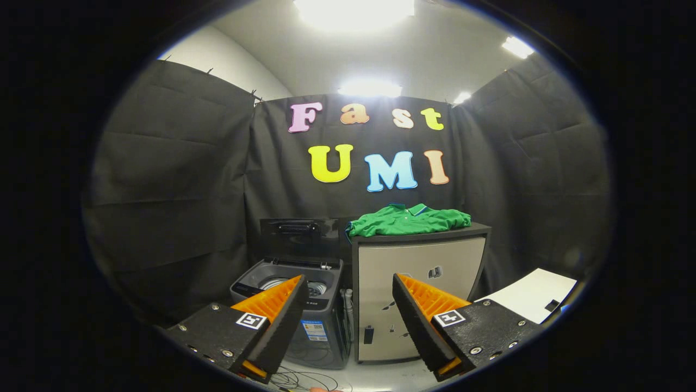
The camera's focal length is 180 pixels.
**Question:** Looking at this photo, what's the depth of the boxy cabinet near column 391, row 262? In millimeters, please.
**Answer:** Roughly 396mm.

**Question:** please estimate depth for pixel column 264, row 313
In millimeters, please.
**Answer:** Pixel column 264, row 313 sits about 79mm away.

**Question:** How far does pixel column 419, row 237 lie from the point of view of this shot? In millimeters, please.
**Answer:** It's about 390mm away.

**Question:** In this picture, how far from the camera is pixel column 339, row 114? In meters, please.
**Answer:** It's 1.306m away.

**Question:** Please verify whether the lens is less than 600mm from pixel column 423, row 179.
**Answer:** no

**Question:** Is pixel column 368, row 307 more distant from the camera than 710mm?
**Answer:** no

